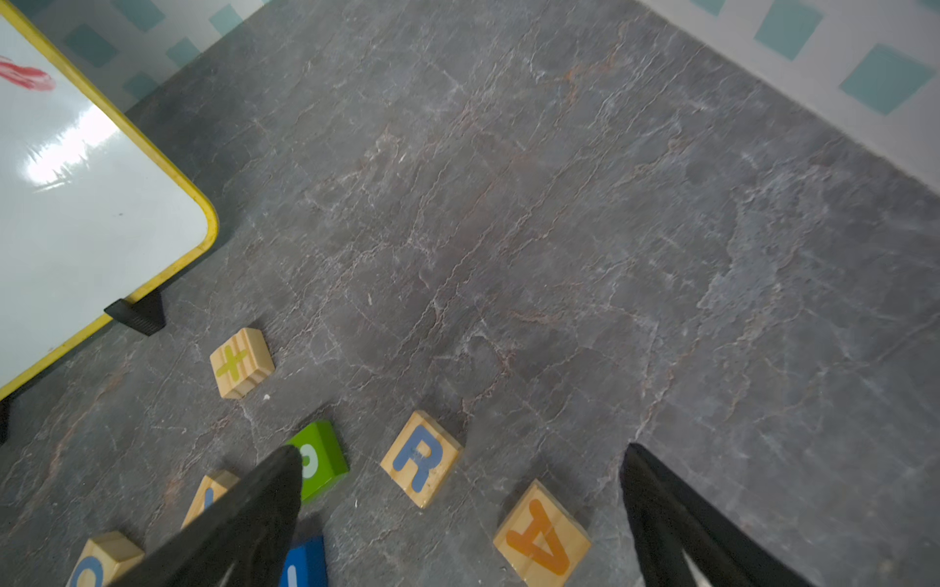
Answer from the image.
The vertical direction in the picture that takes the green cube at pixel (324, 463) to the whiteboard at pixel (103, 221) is up.
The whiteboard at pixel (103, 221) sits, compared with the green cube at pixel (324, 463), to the left in the photo.
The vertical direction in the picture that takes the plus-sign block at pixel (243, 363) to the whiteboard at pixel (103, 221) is up.
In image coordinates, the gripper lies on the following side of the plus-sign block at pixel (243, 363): right.
